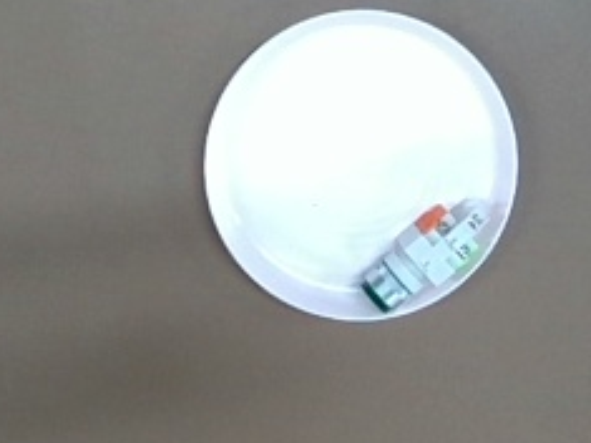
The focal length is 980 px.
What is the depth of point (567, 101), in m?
0.585
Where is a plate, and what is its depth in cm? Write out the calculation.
Pixel: (363, 122)
Opposite edges: (204, 166), (516, 166)
Size in the image = 516 - 204 = 312 px
Actual size: about 18.6 cm
Depth = focal length * actual size / size in the image = 980 * 18.6 / 312 = 58.4 cm
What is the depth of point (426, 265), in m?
0.565
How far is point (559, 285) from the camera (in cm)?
59.8
